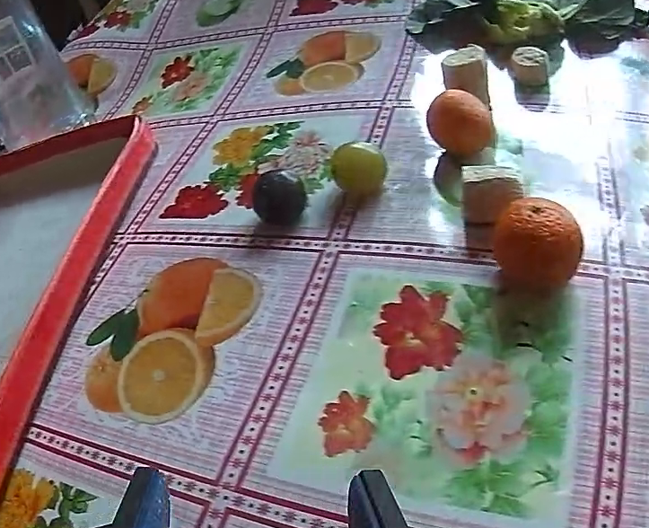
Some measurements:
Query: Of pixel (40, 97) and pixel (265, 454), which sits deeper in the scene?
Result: pixel (40, 97)
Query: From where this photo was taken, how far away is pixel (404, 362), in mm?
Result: 196
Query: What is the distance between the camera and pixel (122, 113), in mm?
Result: 433
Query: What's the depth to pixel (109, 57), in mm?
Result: 476
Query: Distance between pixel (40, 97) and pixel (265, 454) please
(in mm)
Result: 346
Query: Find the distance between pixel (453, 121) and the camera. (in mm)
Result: 258
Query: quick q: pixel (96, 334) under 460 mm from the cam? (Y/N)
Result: Y
